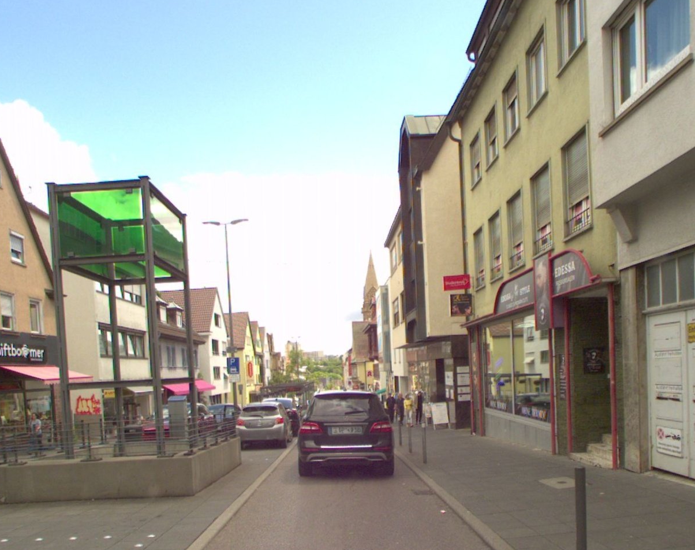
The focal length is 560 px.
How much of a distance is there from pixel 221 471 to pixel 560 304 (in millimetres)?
7412

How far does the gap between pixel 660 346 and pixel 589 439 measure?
321 centimetres

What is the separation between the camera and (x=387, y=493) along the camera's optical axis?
336 inches

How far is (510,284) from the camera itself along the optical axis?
13.8 m

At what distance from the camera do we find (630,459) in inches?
340

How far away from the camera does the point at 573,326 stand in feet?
36.3

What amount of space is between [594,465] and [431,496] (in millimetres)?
3356

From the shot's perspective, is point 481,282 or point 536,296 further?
point 481,282

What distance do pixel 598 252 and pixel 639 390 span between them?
2.55 metres

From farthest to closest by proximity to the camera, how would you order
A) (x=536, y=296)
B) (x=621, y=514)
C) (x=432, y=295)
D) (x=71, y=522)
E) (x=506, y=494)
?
(x=432, y=295) → (x=536, y=296) → (x=506, y=494) → (x=71, y=522) → (x=621, y=514)

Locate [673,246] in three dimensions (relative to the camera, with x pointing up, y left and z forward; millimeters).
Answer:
(313, -4343, 7895)

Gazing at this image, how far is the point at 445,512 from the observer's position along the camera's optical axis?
6985 mm

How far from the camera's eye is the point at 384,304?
51741 mm

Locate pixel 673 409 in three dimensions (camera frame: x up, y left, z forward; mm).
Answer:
(-1897, -4640, 7933)

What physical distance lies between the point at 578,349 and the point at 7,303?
20408 millimetres

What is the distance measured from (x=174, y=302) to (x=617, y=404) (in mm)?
41700

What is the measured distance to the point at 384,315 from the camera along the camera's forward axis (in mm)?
50753

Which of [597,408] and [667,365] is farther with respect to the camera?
[597,408]

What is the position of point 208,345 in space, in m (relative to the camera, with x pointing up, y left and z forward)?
(-6.56, 13.20, 52.56)

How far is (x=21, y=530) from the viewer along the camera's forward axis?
6.20 meters

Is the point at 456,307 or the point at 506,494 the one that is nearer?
the point at 506,494

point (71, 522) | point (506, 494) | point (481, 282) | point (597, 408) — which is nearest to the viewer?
point (71, 522)

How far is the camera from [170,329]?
135ft
